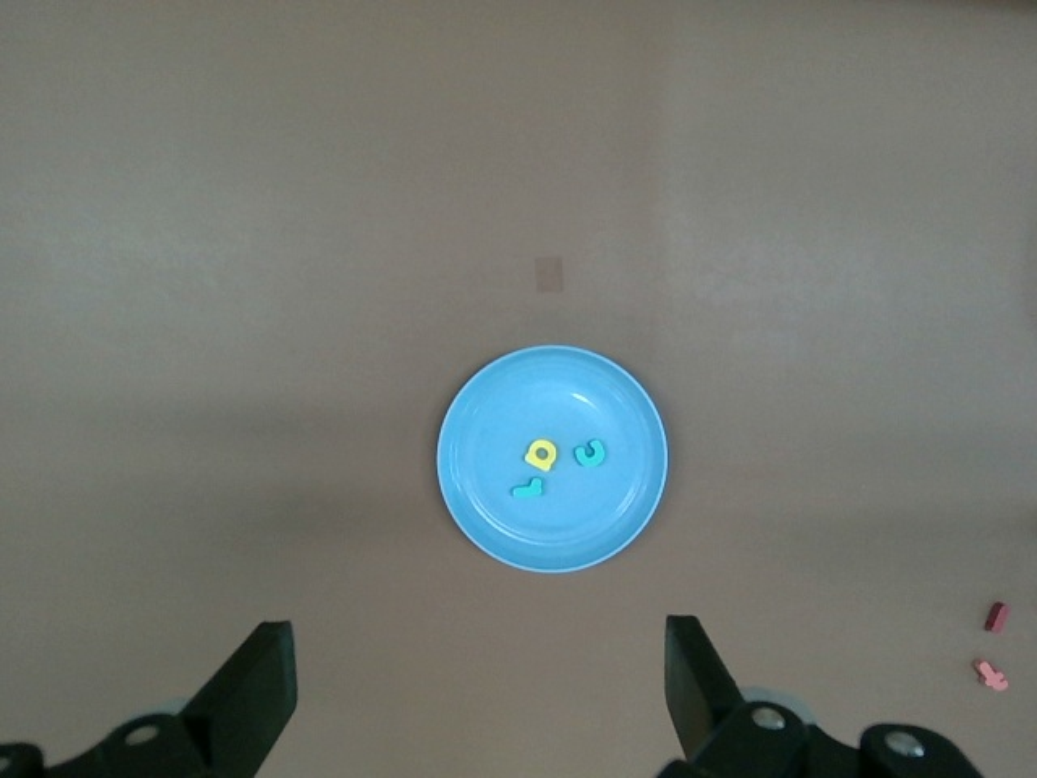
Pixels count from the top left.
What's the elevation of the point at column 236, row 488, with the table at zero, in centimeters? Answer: It's 0.0 centimetres up.
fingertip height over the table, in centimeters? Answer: The tips are 39.7 centimetres up.
